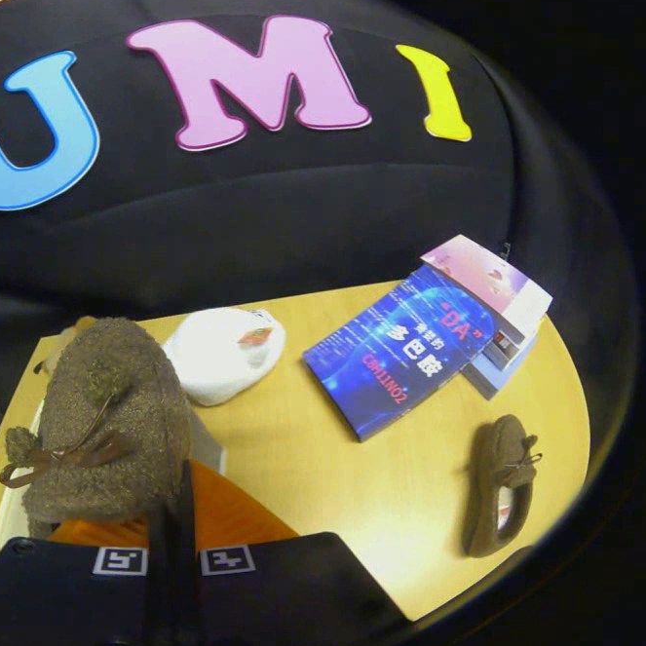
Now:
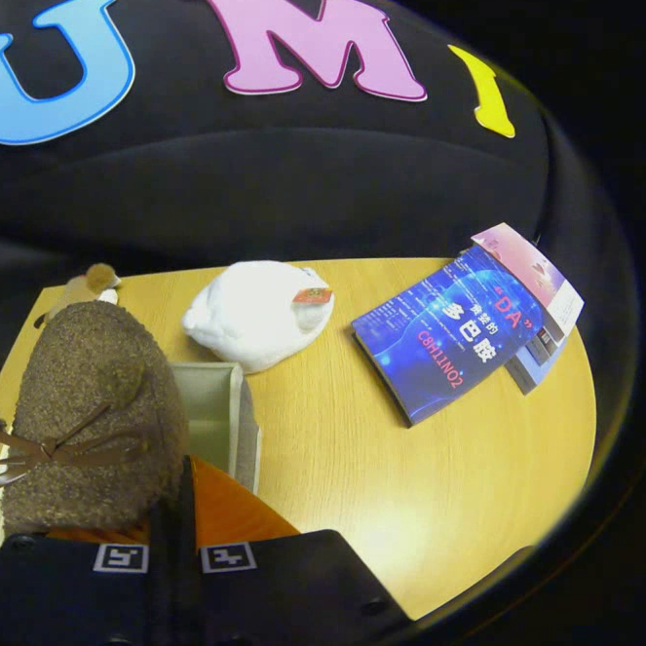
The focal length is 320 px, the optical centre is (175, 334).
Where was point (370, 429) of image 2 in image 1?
[324, 447]
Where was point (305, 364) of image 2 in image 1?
[260, 394]
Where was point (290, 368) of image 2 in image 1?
[247, 398]
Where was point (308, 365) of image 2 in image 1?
[263, 395]
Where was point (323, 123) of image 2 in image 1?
[271, 167]
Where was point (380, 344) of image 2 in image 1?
[328, 371]
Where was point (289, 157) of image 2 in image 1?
[242, 207]
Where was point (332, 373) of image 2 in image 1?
[288, 400]
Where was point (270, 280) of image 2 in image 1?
[221, 325]
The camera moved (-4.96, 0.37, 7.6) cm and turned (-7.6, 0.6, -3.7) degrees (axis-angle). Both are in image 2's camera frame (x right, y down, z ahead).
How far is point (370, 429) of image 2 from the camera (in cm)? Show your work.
In image 1: (324, 447)
Lens distortion: too large to triangulate
Depth ≈ 31.7 cm
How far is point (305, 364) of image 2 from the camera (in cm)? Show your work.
In image 1: (260, 394)
Lens distortion: too large to triangulate
Depth ≈ 40.2 cm
